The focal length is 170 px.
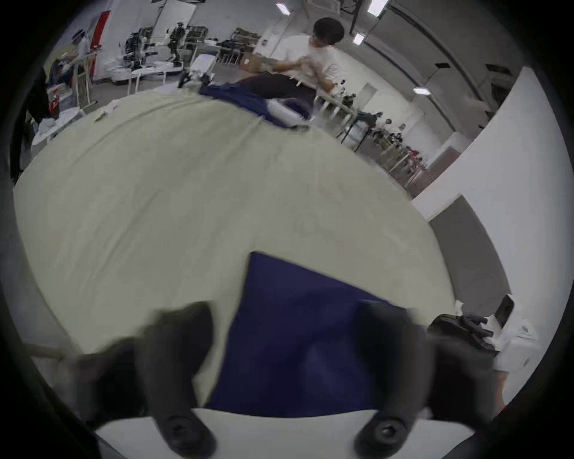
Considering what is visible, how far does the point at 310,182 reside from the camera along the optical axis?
43.3cm

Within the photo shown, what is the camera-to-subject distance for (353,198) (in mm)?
509

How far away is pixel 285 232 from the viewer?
0.993 feet

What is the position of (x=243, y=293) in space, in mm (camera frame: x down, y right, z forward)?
(83, -57, 209)

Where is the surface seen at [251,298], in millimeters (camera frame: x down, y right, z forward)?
(91, -47, 209)

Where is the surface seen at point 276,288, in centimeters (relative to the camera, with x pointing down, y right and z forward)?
(8.3, -1.6, 23.2)

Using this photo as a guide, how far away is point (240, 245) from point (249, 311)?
0.320ft

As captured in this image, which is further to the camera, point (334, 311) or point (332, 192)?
point (332, 192)

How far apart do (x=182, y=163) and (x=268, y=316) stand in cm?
30.9

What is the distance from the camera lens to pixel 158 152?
0.260 metres

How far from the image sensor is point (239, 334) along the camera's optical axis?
0.177 m

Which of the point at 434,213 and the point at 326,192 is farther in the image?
the point at 434,213

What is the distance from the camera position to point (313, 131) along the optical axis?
29.44 inches

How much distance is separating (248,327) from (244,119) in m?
0.588

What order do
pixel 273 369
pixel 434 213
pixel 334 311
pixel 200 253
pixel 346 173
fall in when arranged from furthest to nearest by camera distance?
pixel 434 213, pixel 346 173, pixel 334 311, pixel 200 253, pixel 273 369

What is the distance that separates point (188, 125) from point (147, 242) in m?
0.345

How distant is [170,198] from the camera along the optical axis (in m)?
0.228

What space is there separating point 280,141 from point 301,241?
1.189 feet

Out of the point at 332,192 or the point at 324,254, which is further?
the point at 332,192

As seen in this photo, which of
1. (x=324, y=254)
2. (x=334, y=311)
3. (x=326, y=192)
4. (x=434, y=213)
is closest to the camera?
(x=334, y=311)

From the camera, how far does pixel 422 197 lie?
1384 millimetres

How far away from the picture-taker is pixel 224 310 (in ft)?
0.613

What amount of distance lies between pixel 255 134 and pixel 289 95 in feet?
2.464
